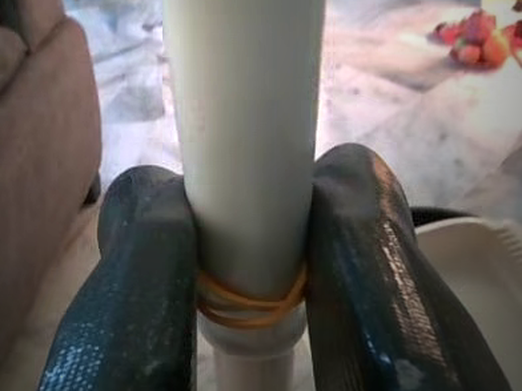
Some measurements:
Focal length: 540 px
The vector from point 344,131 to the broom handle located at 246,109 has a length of 58.5 inches.
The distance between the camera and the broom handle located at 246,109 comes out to 2.7 inches.
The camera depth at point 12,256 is 34.5 inches.
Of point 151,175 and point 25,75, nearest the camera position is point 151,175.
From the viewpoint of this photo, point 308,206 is 3.4 inches away.
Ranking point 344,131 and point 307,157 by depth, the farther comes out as point 344,131.
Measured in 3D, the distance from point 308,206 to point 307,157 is 0.4 inches.
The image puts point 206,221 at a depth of 3.3 inches.
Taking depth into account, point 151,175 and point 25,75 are 37.2 inches apart.
